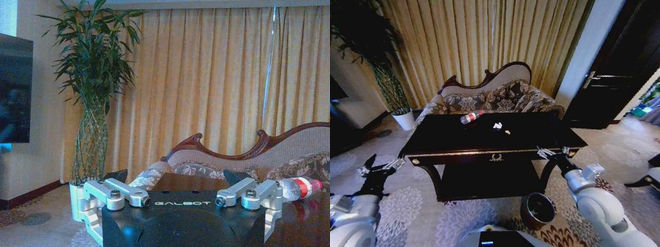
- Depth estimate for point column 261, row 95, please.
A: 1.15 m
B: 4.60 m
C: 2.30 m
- C
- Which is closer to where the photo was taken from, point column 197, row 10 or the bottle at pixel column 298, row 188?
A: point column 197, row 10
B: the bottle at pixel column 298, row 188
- B
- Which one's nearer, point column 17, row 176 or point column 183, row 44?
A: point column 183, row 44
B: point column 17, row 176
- B
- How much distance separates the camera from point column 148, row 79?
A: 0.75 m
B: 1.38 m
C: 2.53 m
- C
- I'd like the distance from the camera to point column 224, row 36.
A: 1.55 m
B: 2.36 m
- B
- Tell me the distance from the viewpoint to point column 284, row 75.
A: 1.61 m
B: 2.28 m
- B
